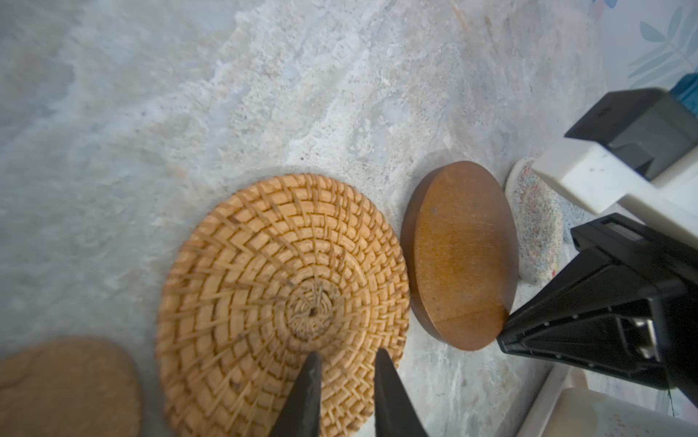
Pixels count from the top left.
Prompt: What's the camera depth reading for the rattan coaster at (264, 265)? Give it in cm.
Response: 9.0 cm

Prompt: What's the camera depth reading for the spot at pixel (594, 176)? Give it in cm.
Response: 11.0 cm

Prompt: What's the camera depth reading for the spot at pixel (546, 28)? Give it in cm.
Response: 27.2 cm

Prompt: What's the camera depth reading for the spot at pixel (521, 22)? Give it in cm.
Response: 23.8 cm

